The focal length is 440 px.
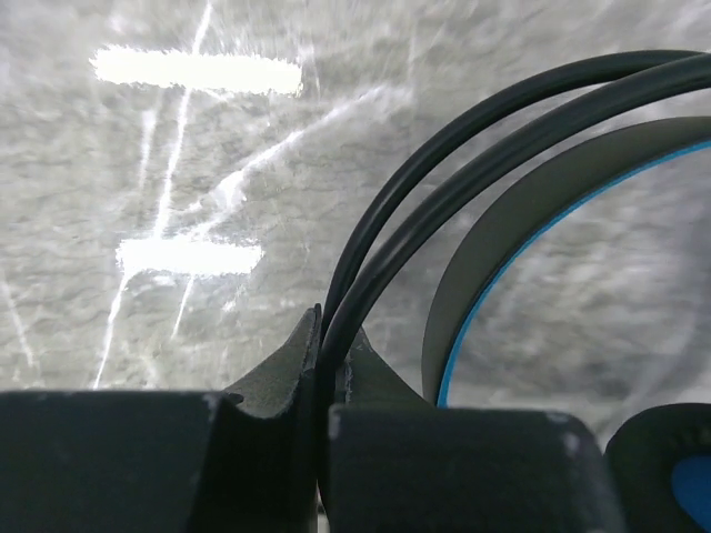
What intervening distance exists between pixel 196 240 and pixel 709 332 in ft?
0.934

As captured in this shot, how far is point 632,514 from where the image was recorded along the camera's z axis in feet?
0.478

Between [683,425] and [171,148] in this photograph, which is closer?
[683,425]

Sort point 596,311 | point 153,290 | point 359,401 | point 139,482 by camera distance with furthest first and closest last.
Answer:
point 596,311 > point 153,290 > point 359,401 > point 139,482

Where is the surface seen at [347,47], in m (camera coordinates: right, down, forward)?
(-0.003, -0.095, 0.184)

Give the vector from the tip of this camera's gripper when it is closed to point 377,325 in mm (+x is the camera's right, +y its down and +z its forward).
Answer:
(18, 12, 77)

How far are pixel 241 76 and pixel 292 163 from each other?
0.138ft

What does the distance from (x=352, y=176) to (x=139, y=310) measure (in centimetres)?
12.3

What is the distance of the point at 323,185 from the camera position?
0.202 m

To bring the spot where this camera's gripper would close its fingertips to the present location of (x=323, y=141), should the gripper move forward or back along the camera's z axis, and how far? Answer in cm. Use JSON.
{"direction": "forward", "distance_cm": 4.6}

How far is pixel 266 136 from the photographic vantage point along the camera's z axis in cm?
19.3

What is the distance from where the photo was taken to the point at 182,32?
0.177m

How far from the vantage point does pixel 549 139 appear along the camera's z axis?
83 mm

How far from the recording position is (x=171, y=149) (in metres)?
0.191

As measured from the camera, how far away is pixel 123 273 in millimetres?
207

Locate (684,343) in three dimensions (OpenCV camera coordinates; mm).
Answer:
(190, 43, 247)

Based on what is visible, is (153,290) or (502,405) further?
(502,405)

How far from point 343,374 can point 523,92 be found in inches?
3.09

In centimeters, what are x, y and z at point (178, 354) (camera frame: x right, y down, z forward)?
(-9.0, 4.4, 22.2)

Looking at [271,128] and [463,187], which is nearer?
[463,187]

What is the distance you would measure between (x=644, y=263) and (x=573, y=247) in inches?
1.69

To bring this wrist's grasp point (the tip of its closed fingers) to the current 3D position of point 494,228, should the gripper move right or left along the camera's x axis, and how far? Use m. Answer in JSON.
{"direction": "right", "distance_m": 0.045}

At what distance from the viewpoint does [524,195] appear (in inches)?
4.69

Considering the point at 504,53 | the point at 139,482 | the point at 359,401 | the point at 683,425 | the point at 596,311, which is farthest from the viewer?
the point at 596,311

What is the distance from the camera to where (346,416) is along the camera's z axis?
33 mm

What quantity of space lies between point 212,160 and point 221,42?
0.159 ft

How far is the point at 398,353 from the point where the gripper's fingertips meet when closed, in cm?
9.3
